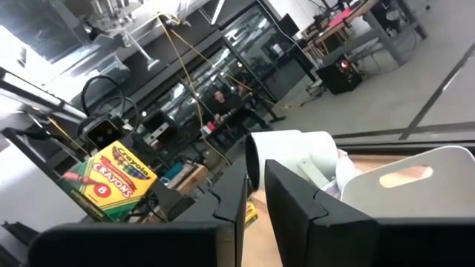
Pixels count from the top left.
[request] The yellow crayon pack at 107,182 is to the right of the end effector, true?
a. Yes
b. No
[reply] b.
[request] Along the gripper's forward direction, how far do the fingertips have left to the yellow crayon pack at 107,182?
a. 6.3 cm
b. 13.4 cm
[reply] b.
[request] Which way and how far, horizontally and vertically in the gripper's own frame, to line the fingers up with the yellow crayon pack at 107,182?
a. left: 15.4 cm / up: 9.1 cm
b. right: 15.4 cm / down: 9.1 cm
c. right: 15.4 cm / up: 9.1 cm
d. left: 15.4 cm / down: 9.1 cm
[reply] d.
